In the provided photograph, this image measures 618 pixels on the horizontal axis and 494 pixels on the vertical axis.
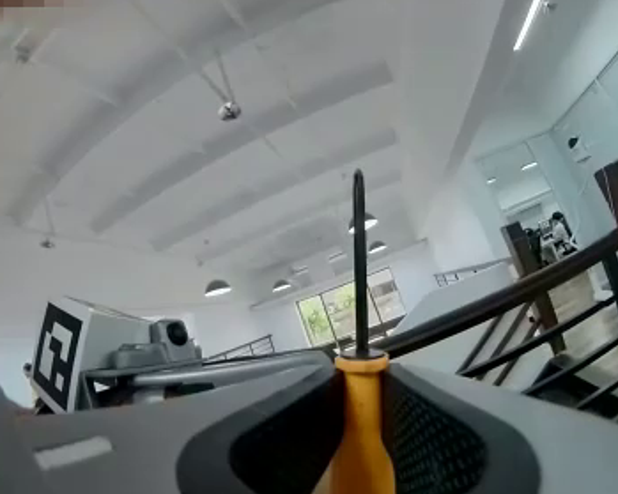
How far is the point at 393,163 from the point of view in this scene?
18.150ft

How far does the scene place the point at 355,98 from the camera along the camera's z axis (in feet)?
11.580

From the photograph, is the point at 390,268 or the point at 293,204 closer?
the point at 293,204

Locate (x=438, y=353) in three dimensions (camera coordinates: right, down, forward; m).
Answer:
(1.134, 0.984, 2.154)

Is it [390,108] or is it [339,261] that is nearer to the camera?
[390,108]

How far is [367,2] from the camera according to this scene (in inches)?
84.47

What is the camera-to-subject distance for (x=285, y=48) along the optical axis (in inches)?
102.55

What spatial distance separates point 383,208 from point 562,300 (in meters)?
4.777

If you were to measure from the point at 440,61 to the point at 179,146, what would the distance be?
3.510m

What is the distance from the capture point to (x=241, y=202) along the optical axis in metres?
5.239

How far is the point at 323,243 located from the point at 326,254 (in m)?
0.319

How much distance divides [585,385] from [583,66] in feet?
11.752

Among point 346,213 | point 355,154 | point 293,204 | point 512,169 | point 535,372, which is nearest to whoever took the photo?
point 535,372

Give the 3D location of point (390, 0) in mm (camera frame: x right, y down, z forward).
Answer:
(733, -2601, 2112)

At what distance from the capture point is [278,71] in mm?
2902

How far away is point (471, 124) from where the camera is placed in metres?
1.995

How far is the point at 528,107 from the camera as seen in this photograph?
123.53 inches
